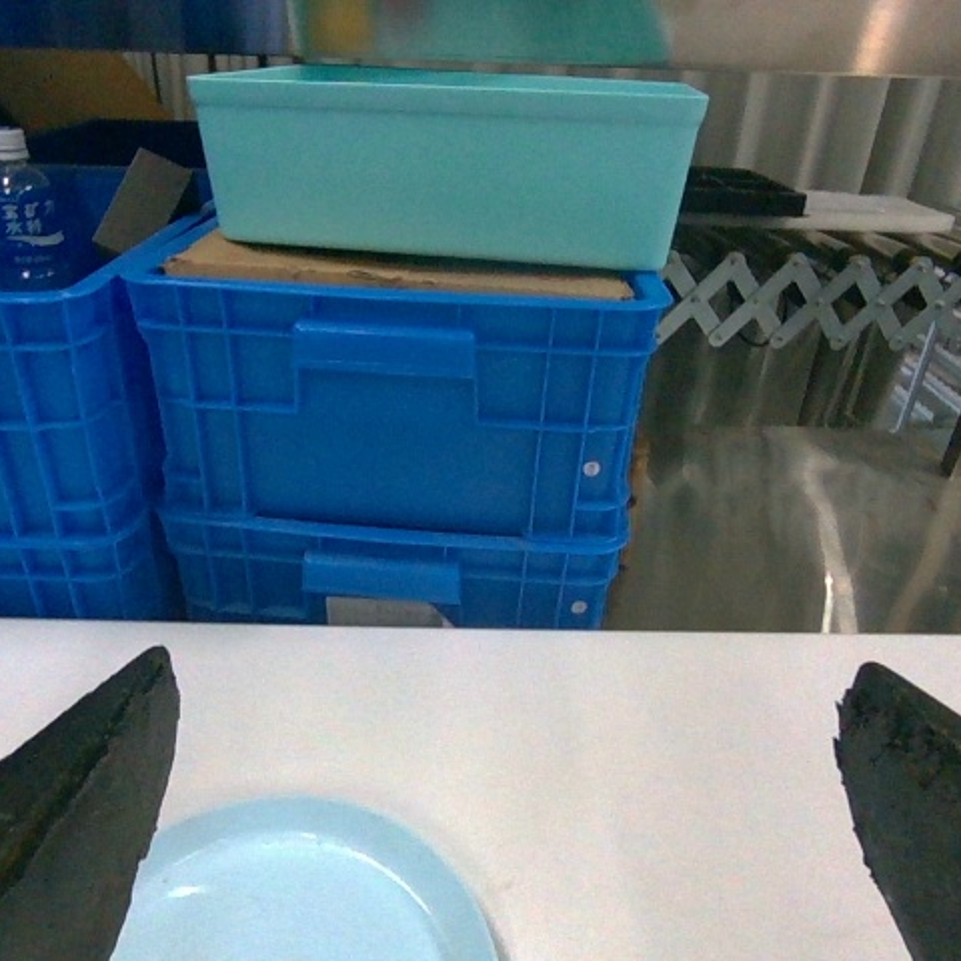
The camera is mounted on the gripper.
How far should the hand move laterally to line up with the tray at (x=305, y=891)? Measure in centimetres. No need to be exact. Just the number. Count right as positive. Answer: -7
In the wrist camera's image, what's the vertical gap between the tray at (x=305, y=891) and the gripper's pointing direction? Measure in centimetres. No need to be exact. Just the number. Count up as positive. Answer: -26
Along the approach direction, how far must the gripper still advance to reach the tray at (x=305, y=891)? Measure in centimetres. No need to be exact. Just the number. Answer: 14
